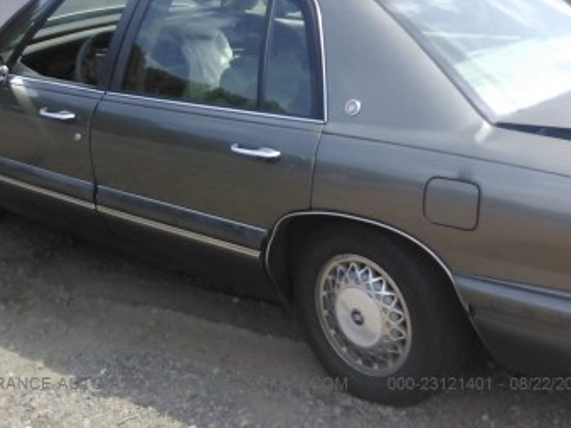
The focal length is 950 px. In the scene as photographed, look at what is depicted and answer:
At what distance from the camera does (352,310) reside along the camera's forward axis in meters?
3.38

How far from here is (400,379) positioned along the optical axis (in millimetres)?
3329

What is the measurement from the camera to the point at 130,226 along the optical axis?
409cm

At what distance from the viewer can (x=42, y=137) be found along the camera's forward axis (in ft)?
14.3

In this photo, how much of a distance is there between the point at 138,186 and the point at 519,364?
175 centimetres

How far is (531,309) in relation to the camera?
9.34ft

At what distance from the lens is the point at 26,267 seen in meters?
4.91

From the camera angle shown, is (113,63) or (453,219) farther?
(113,63)

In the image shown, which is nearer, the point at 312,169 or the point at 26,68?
the point at 312,169

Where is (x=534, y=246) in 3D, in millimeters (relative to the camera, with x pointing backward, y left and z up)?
(-2797, -747, -100)

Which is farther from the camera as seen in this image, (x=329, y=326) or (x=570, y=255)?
(x=329, y=326)

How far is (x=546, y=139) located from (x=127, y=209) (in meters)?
1.88

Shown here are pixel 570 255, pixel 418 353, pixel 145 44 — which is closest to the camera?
pixel 570 255

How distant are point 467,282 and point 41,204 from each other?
91.2 inches

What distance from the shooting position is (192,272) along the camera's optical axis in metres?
4.08

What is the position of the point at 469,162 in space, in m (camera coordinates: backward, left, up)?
(-2.94, -0.58, 0.16)

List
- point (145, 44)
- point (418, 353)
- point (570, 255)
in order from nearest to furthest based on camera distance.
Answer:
point (570, 255), point (418, 353), point (145, 44)

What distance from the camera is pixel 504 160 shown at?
9.46ft

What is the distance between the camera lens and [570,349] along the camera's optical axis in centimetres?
282

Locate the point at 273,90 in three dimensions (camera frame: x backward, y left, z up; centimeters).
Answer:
(-355, 4, 46)

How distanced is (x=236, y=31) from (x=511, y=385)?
1729 millimetres

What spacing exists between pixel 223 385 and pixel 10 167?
1609 millimetres

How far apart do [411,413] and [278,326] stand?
3.04 feet
